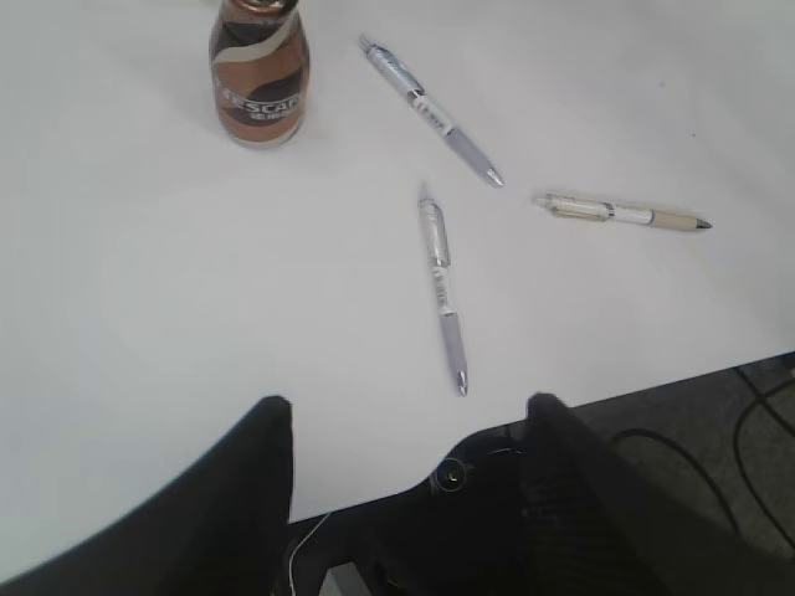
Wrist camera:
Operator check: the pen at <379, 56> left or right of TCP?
left
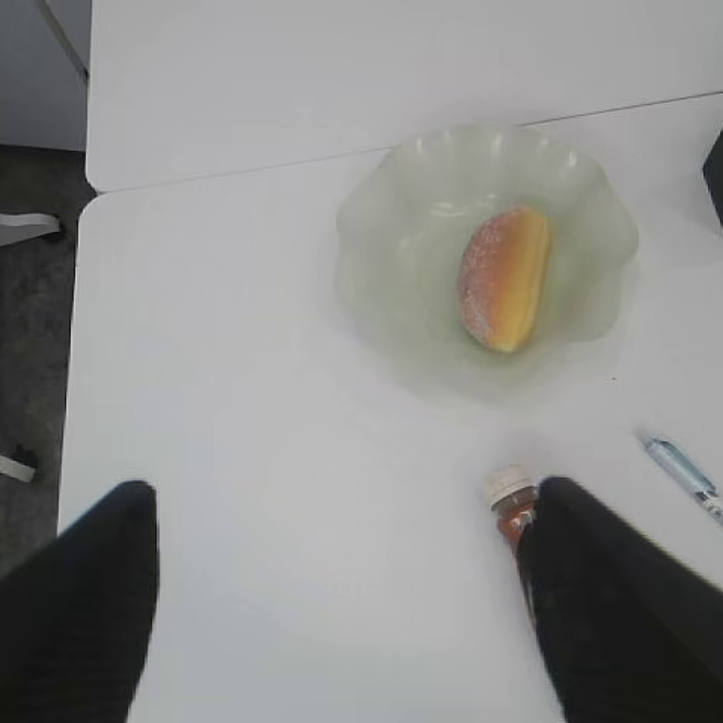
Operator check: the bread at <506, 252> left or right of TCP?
right
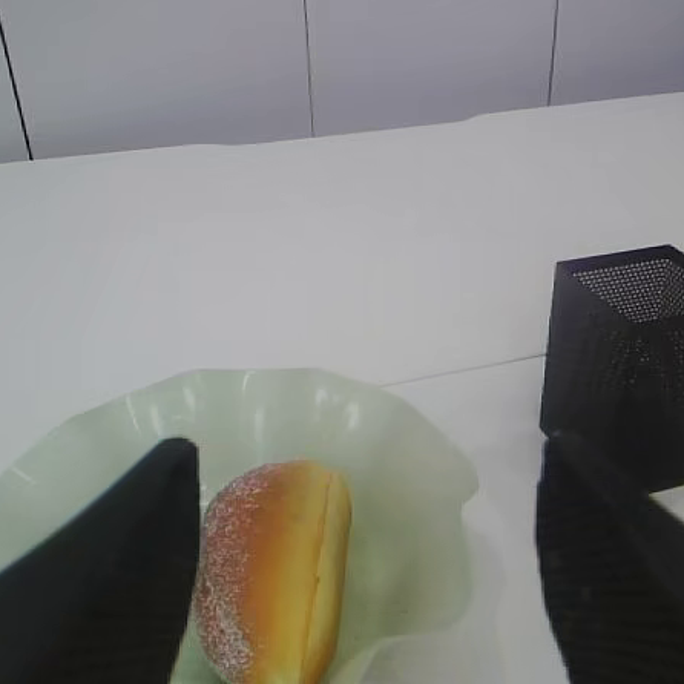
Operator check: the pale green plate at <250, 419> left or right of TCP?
left
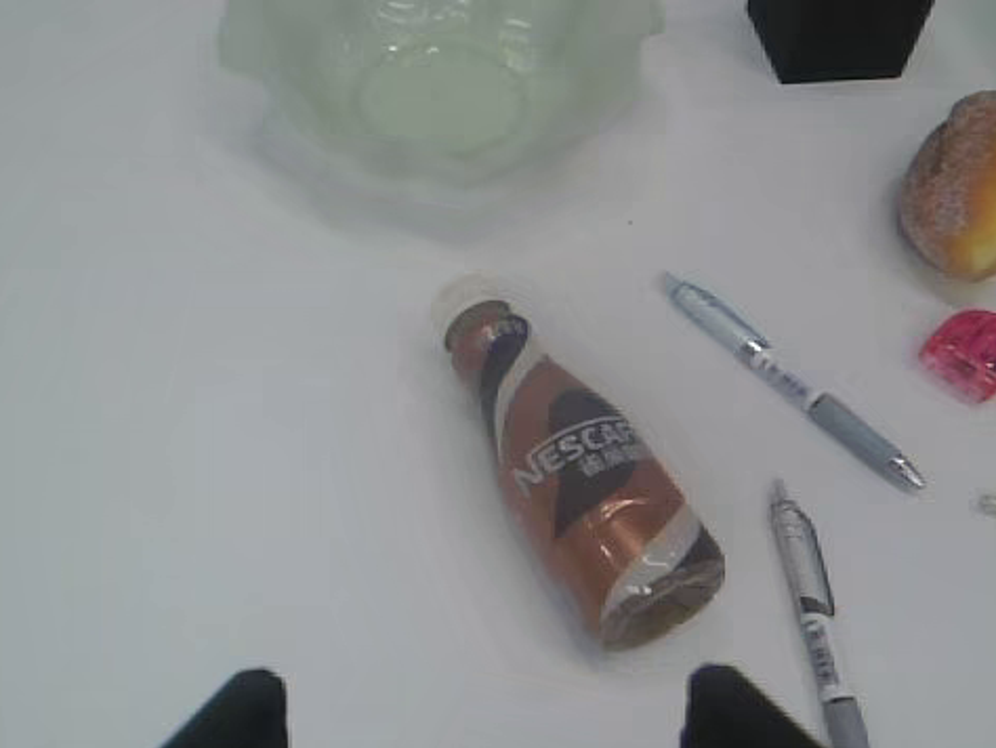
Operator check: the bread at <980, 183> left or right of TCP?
right
